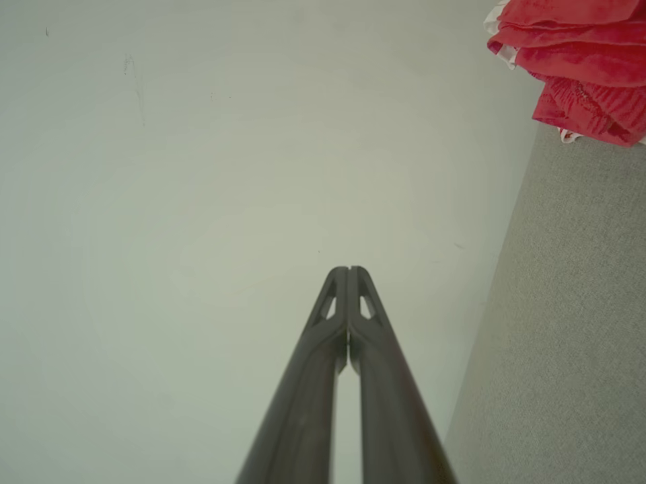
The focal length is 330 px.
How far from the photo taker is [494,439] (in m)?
0.341

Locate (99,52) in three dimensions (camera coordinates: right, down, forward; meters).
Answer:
(-0.300, -0.254, 0.460)

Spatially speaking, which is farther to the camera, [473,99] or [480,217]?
[480,217]

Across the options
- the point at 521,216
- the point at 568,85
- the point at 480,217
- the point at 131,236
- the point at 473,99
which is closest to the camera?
the point at 568,85

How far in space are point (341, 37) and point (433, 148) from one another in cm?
19.3

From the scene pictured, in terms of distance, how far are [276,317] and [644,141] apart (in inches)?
23.25

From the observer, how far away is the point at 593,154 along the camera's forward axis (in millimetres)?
221

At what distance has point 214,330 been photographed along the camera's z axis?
67.5 centimetres

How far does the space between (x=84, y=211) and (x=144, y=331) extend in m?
0.261

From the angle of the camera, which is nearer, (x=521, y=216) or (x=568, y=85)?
(x=568, y=85)

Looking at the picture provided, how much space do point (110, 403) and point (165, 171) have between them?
62.2 centimetres

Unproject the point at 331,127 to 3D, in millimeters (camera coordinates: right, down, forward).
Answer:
(11, -165, 476)

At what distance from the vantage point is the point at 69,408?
841 millimetres

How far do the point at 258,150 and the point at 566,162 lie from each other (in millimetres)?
397

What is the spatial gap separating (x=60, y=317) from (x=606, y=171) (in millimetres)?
886

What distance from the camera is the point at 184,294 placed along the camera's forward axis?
0.641m

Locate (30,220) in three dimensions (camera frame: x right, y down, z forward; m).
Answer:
(-0.497, -0.037, 0.596)

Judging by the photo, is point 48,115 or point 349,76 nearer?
point 349,76

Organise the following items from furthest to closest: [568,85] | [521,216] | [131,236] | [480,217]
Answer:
[131,236]
[480,217]
[521,216]
[568,85]

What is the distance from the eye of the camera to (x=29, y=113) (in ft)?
1.663

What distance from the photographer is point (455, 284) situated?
0.564 metres

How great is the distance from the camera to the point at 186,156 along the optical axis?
0.519 meters

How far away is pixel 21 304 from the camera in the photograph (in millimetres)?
688
